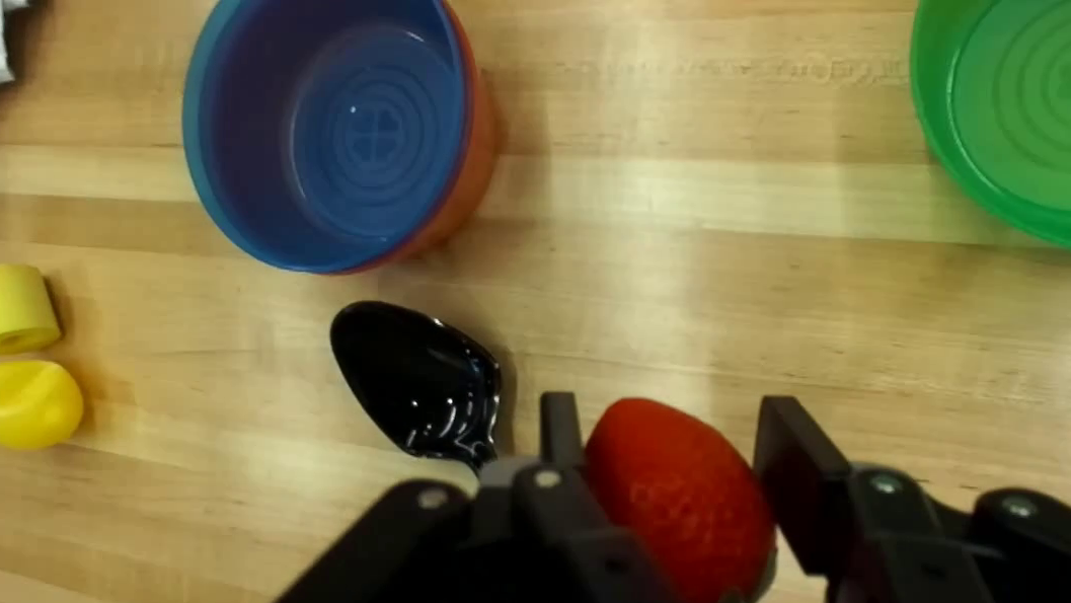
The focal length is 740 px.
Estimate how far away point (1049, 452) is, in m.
0.250
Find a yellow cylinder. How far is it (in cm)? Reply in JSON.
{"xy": [7, 310], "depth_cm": 36.7}
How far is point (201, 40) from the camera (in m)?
0.283
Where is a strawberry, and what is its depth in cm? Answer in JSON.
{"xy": [677, 499], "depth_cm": 14.3}
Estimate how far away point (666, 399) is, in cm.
29.0
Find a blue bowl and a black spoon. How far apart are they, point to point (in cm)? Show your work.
Blue bowl: at (338, 132), depth ≈ 31.4 cm
Black spoon: at (412, 380), depth ≈ 29.9 cm
Difference in the image plane ≈ 11.0 cm
Depth difference = 31.4 − 29.9 = 1.5 cm
Total distance = √(difference in the image plane² + depth difference²) = √(11.0² + 1.5²) = 11.1 cm
